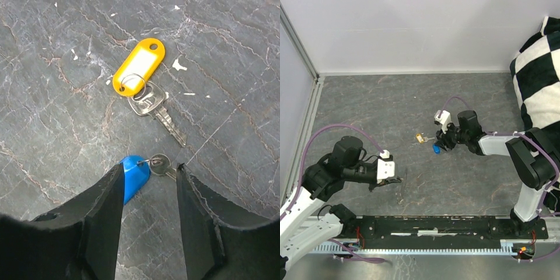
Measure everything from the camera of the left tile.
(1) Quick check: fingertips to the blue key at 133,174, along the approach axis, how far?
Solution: 0.5 centimeters.
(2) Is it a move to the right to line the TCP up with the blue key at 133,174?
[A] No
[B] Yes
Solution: [A] No
